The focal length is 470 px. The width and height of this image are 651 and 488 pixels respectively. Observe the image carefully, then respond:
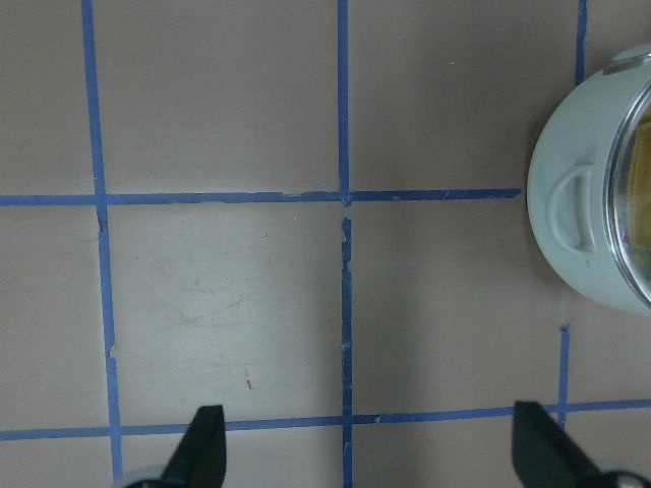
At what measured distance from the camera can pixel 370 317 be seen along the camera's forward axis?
48.9cm

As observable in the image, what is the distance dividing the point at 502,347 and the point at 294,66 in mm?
360

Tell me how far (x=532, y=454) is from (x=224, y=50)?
429 millimetres

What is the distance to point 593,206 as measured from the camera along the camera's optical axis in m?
0.361

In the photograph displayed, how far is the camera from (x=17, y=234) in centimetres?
45.2

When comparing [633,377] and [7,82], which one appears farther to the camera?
[633,377]

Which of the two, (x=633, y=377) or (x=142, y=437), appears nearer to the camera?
(x=142, y=437)

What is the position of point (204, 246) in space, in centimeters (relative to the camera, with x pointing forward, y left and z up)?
(46.7, 12.2, -0.1)

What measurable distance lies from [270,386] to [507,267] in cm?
27.7

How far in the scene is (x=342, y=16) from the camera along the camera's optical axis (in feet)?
1.484

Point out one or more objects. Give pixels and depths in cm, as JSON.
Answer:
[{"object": "pot", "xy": [570, 234], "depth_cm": 38.9}]

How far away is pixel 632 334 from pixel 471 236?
216 millimetres

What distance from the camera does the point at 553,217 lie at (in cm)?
39.0

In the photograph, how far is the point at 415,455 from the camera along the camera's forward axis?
51.1 centimetres

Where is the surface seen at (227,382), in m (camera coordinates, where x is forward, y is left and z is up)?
(0.485, 0.104, -0.141)

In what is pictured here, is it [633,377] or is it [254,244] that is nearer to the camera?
[254,244]

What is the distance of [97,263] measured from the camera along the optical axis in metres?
0.461

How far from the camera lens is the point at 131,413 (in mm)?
481
